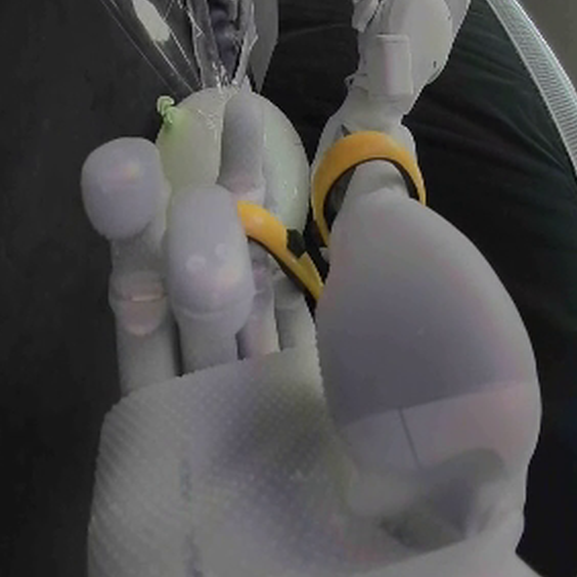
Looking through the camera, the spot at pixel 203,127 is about 0.191 m away.
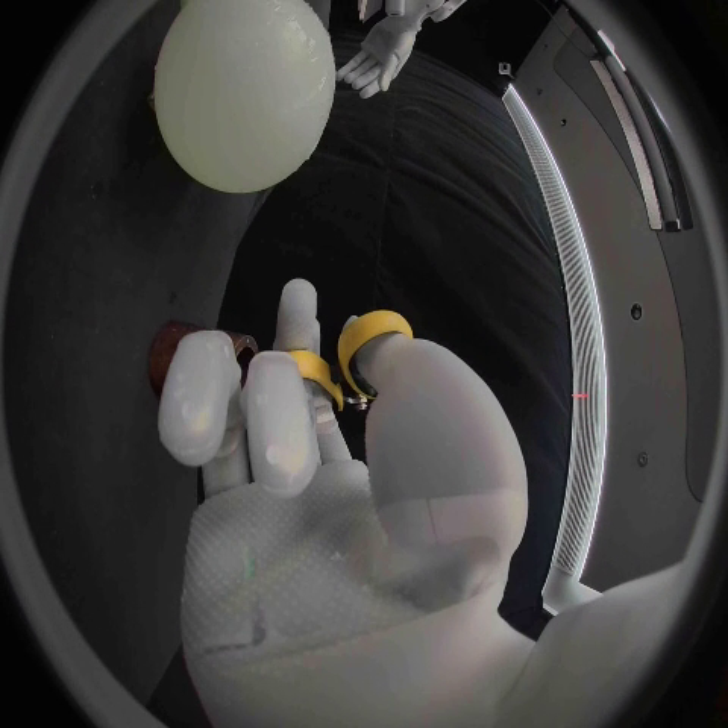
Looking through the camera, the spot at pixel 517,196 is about 0.952 m away.
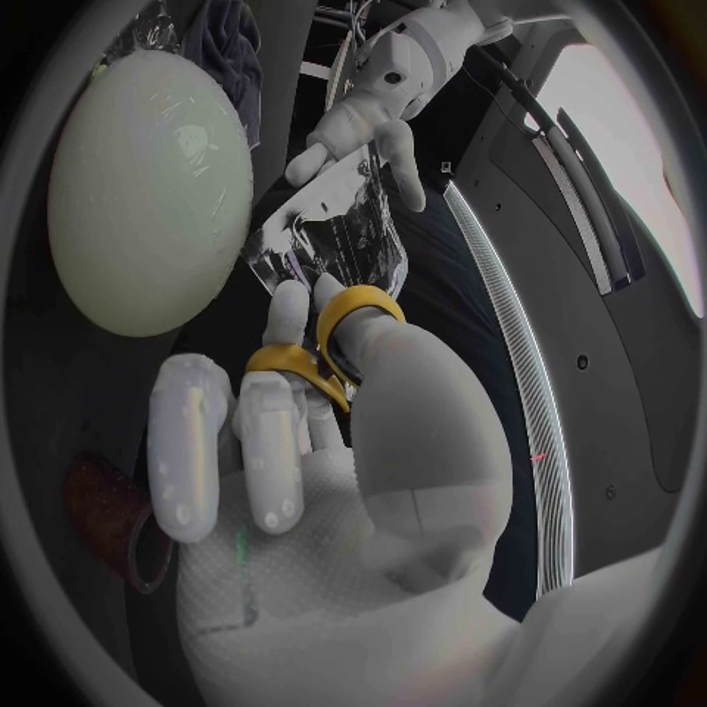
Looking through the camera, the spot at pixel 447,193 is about 2.172 m away.
